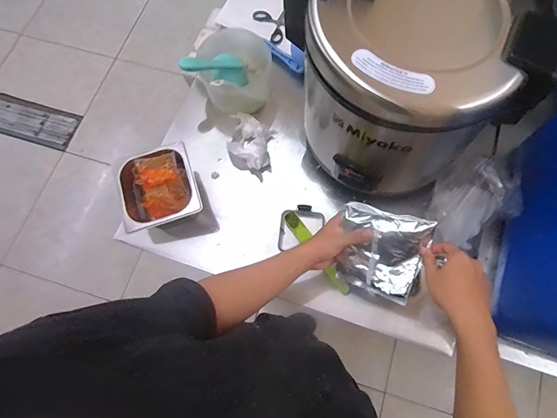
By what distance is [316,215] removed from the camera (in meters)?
0.791

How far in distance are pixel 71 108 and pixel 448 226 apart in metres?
2.369

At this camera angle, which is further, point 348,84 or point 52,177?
point 52,177

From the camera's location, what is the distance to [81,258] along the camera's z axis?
6.528 feet

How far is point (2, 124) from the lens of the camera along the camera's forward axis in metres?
2.181

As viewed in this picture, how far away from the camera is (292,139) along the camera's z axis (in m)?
0.880

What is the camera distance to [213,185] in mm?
863

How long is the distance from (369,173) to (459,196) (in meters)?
0.188

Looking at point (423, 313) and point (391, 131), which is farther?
point (423, 313)

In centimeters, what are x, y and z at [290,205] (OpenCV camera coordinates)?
(3.1, -0.9, 81.6)

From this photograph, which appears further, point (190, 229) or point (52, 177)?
point (52, 177)

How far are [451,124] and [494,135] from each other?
1.335ft

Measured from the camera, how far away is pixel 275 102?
93.4 cm

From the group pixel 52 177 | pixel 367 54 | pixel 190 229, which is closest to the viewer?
pixel 367 54

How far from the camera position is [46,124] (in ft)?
6.937

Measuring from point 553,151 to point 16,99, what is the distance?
2.697 meters

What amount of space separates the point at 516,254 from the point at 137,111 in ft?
6.358

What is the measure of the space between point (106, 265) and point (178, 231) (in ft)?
4.610

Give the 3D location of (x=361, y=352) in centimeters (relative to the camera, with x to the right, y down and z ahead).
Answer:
(38.3, 65.8, 154.1)

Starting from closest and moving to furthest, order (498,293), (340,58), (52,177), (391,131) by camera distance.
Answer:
(340,58) → (391,131) → (498,293) → (52,177)

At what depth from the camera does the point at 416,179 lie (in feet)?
2.370

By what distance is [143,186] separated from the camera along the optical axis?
77.5 cm

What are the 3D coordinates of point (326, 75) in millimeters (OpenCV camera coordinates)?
(83, -226, 572)
